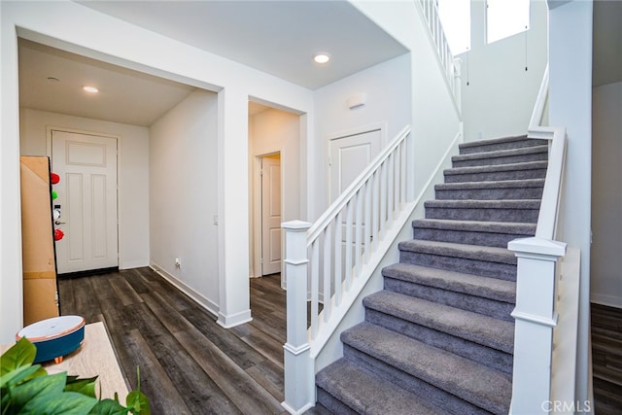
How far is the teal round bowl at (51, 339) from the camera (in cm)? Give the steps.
Edge pixels: (17, 339), (85, 321)
Actual span ≈ 23.1 cm
Span in pixels = √((85 − 17)² + (339 − 321)²) = 70 px
Focal length ≈ 290 px
Depth = focal length × actual span ÷ span in pixels = 290 × 23.1 ÷ 70 = 95.7 cm
